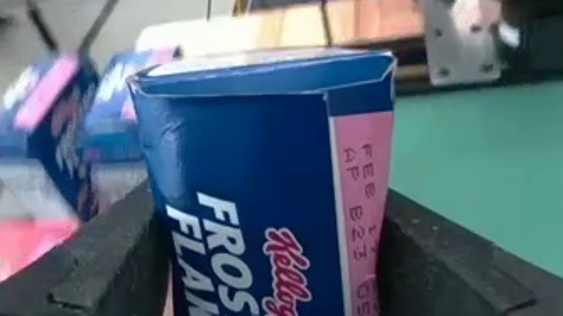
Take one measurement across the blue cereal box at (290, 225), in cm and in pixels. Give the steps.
Real size: about 3.3 cm
Opposite edges: (166, 225), (381, 225)
Size in pixels = 381 - 166 = 215 px
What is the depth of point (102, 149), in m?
0.263
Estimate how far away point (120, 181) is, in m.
0.273
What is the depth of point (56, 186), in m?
0.298
